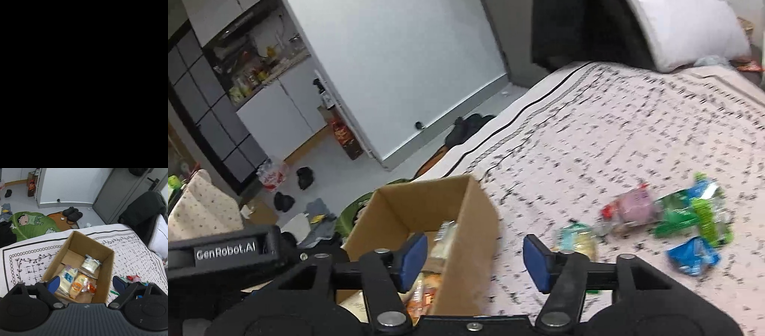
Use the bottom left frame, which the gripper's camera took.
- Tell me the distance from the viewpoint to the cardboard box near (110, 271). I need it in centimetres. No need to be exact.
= 25
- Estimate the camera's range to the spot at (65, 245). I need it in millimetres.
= 262
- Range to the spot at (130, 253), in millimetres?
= 457
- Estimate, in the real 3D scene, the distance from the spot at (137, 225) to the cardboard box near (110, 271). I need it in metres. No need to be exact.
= 0.50
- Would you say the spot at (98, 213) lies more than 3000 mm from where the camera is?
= No.
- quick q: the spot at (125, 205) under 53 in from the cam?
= Yes.
